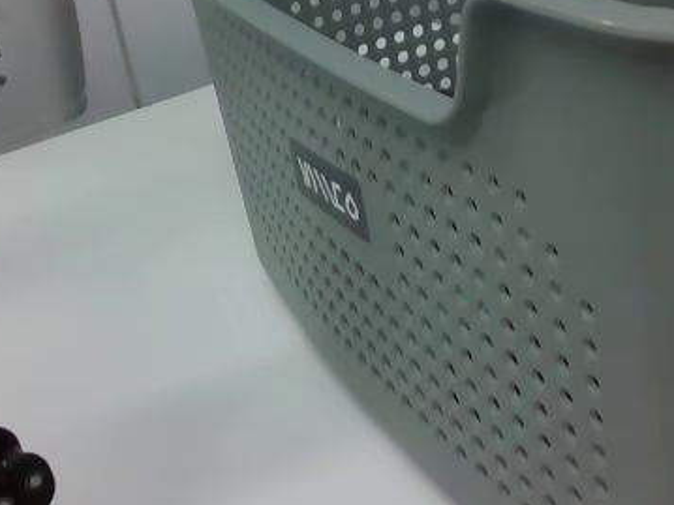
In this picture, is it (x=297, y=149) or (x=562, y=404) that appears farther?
(x=297, y=149)

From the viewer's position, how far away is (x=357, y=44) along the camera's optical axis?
1.740ft

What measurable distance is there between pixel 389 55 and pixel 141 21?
32.0 centimetres

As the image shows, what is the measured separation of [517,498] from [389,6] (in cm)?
27.6

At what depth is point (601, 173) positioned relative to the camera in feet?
0.742

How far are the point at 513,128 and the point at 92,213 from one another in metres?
0.402

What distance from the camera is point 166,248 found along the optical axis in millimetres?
562

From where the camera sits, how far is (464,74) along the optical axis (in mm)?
245

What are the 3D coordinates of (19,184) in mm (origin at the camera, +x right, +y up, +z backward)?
(-186, 40, -658)

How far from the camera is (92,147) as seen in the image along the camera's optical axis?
689 mm

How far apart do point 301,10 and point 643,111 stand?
323 millimetres

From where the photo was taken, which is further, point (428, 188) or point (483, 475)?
point (483, 475)

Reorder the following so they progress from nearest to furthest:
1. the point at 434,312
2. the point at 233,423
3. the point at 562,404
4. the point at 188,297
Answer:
the point at 562,404
the point at 434,312
the point at 233,423
the point at 188,297

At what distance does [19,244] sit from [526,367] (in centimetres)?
37.2

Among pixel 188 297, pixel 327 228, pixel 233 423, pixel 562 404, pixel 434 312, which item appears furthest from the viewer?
pixel 188 297

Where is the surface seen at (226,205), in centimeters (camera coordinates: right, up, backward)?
(-5.8, 2.4, -59.1)

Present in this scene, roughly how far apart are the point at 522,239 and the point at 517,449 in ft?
0.237

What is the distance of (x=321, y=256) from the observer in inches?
15.66

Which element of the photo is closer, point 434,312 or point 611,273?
point 611,273

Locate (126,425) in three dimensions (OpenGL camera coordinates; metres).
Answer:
(-0.082, -0.067, -0.444)

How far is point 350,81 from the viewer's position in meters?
0.297

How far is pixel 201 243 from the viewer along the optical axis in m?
0.561

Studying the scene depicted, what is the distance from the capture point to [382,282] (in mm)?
350
